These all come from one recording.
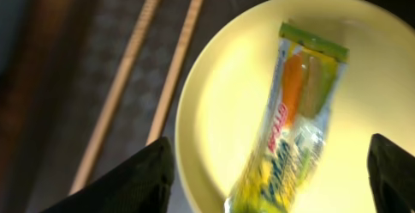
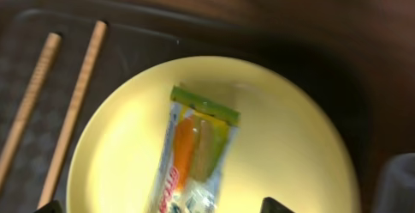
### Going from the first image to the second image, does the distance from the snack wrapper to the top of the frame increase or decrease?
Increase

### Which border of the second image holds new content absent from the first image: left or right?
Right

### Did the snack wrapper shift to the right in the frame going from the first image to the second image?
No

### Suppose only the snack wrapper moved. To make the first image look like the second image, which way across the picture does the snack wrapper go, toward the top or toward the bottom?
Toward the bottom

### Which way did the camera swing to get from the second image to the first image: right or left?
Left

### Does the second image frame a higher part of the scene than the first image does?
Yes

